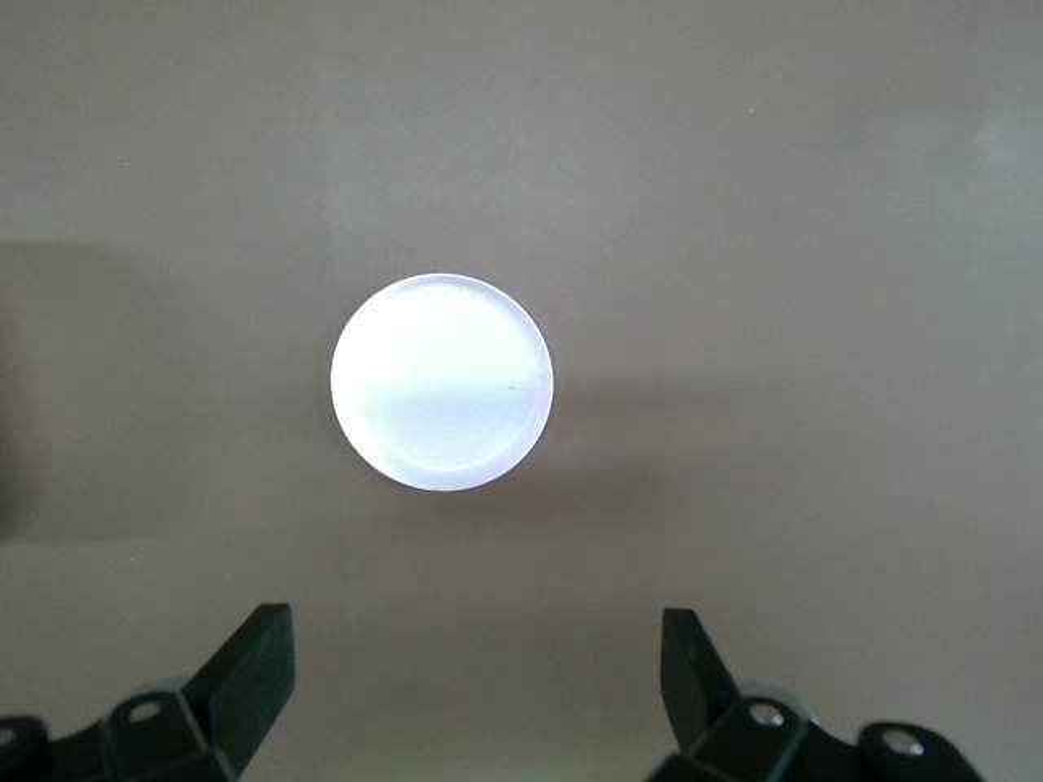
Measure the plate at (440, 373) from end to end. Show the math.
True span ≈ 18.6 cm
Endpoints: (331, 382), (553, 382)
Span in the image = 553 − 331 = 222 px
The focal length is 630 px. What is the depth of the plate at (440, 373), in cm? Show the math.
Depth = focal length × true span ÷ span in the image = 630 × 18.6 ÷ 222 = 52.8 cm
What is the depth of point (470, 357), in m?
0.539
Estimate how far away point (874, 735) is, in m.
0.100
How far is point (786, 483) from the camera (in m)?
0.575
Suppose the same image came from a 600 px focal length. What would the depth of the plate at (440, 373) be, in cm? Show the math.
Depth = focal length × true span ÷ span in the image = 600 × 18.6 ÷ 222 = 50.3 cm
